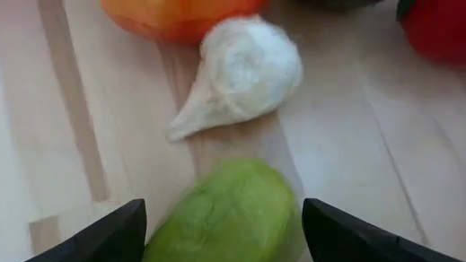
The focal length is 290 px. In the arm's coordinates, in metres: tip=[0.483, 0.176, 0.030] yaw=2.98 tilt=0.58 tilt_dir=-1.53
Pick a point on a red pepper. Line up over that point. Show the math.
Red pepper: at (440, 21)
Going straight down, the gripper lands at: (225, 212)
Offset right in the image ~ 0.081 m
Offset up in the image ~ 0.069 m
Image right, in the arm's axes = (cos(yaw), sin(yaw)) = (cos(2.98), sin(2.98)) = (-0.987, 0.161)
Image up, in the arm's axes = (-sin(yaw), cos(yaw)) = (-0.161, -0.987)
Move = offset right * image right + offset up * image up = 0.081 * (-0.987, 0.161) + 0.069 * (-0.161, -0.987) = (-0.091, -0.055) m
New position = tip + move = (0.483, 0.176) + (-0.091, -0.055) = (0.392, 0.121) m
Length of the move = sqrt((-0.091)**2 + (-0.055)**2) = 0.106 m
Lined up already (within 0.02 m)? 0.106 >= 0.02, so no
